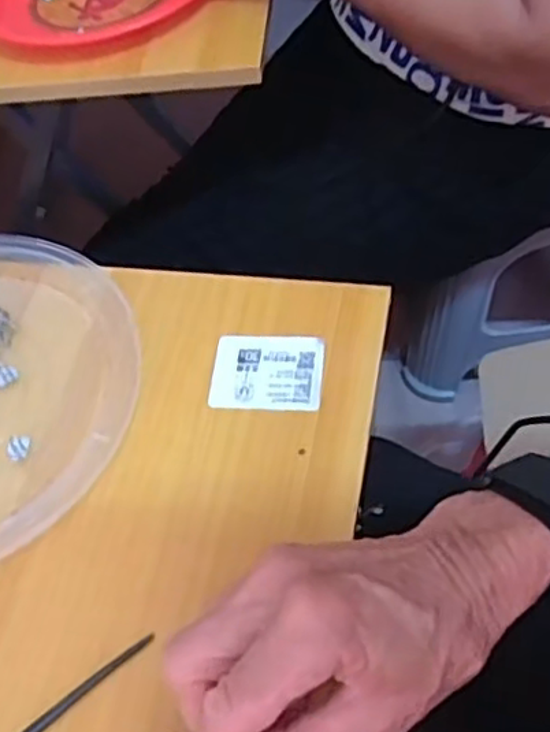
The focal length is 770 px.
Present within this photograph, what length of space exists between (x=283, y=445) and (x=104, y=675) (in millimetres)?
138

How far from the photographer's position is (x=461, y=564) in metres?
0.283

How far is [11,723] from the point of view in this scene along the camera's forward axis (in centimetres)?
31.6

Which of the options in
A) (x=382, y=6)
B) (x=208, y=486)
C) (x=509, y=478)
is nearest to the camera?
(x=509, y=478)

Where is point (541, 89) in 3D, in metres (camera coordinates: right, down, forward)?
(0.173, -0.181, 0.532)

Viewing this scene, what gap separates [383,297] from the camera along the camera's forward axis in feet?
1.455

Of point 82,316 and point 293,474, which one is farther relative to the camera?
point 82,316

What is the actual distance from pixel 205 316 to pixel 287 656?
0.235m

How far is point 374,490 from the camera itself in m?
0.429

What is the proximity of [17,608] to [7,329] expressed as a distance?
0.170 metres

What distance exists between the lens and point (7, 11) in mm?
645

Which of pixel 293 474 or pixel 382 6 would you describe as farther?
pixel 382 6

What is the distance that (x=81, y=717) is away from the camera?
0.317 metres

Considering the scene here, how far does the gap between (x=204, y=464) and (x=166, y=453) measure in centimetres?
2.0

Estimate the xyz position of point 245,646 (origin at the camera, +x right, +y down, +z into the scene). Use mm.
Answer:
(-11, 97, 264)

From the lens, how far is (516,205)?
0.681 meters

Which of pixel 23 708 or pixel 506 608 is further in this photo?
pixel 23 708

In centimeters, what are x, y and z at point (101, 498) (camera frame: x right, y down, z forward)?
(-8.5, 6.5, 36.8)

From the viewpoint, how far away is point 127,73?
0.599 meters

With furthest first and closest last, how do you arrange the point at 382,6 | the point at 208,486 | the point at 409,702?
the point at 382,6
the point at 208,486
the point at 409,702

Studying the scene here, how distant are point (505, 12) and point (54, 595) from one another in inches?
17.35

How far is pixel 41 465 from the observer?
38.5cm

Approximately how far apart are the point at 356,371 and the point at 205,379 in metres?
0.080
